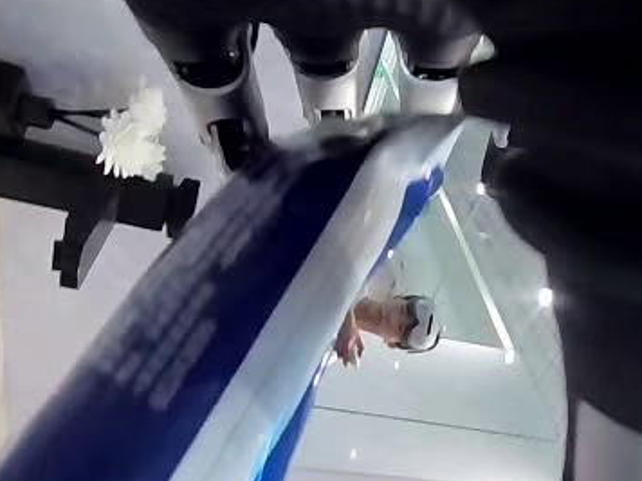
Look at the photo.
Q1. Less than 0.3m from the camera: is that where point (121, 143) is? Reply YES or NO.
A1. NO

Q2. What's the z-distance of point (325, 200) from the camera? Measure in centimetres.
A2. The depth is 11.4cm.

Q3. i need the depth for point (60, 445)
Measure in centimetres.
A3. 8.6cm from the camera.

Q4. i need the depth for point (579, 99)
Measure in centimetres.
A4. 5.2cm or so.

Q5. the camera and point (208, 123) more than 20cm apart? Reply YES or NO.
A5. NO

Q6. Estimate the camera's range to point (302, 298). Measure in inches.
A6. Looks like 4.0in.

